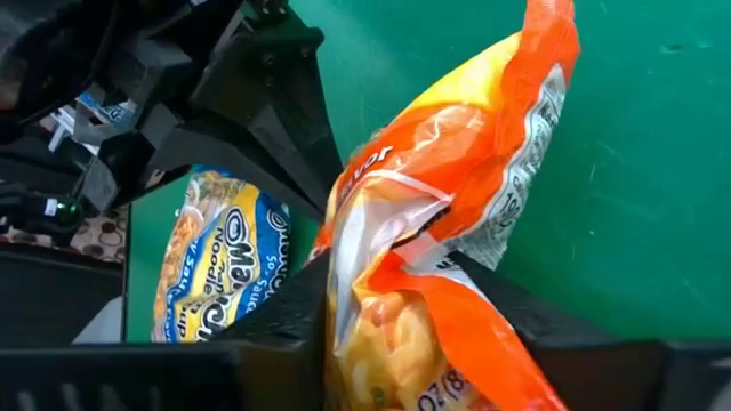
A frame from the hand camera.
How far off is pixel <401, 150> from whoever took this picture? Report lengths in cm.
8.9 cm
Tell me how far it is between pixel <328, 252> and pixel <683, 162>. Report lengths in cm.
9.9 cm
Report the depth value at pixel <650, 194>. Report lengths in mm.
103 mm
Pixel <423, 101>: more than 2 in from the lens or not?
yes
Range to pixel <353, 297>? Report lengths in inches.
3.0 in
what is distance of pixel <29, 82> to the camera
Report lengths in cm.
11.1 cm
